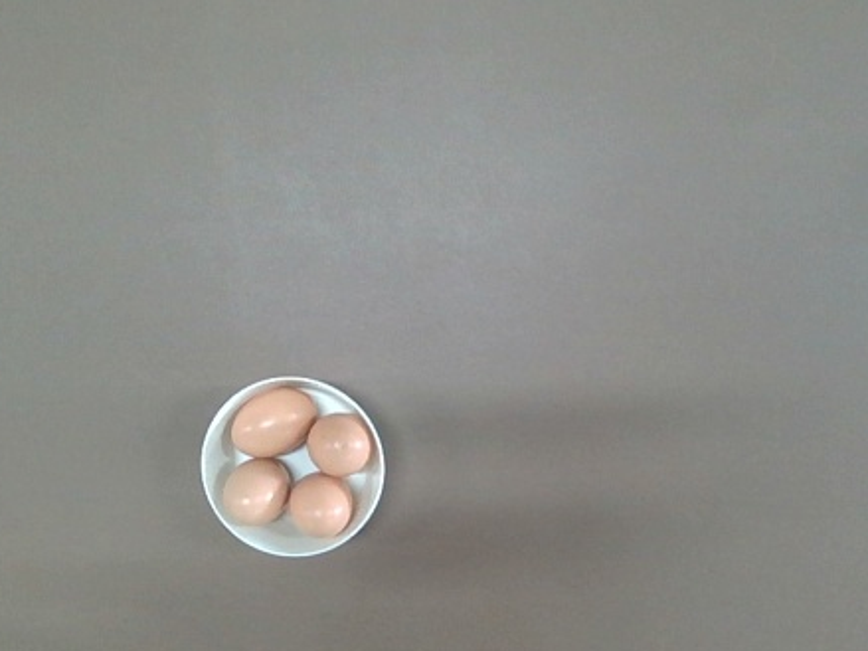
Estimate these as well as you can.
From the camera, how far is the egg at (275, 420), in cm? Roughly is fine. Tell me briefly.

The range from the camera to the egg at (275, 420) is 50 centimeters.

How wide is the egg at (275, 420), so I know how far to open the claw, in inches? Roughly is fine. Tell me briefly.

The egg at (275, 420) has a width of 2 inches.

